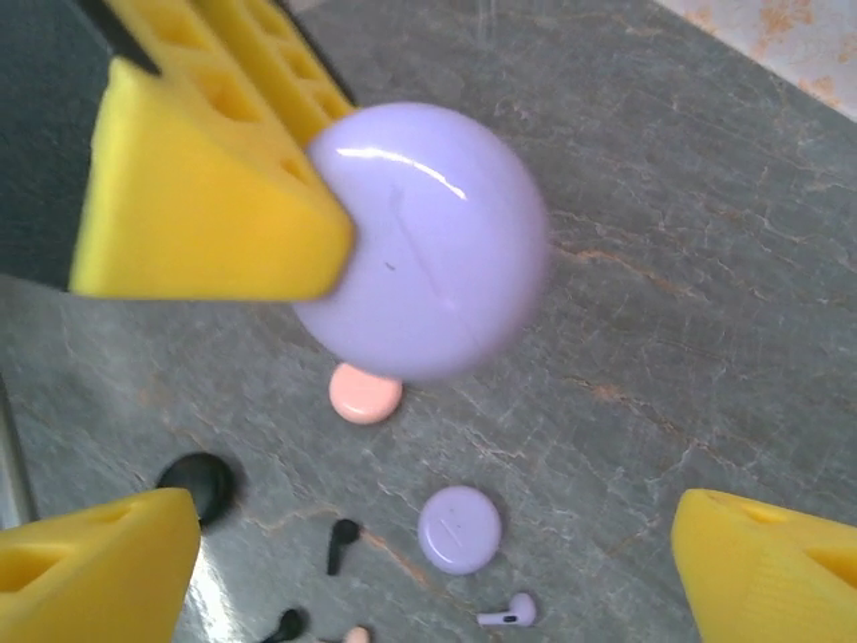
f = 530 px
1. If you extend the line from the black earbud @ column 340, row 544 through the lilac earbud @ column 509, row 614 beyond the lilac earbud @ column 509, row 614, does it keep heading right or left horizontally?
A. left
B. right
B
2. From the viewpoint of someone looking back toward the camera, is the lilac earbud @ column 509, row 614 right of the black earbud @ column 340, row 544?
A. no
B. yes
A
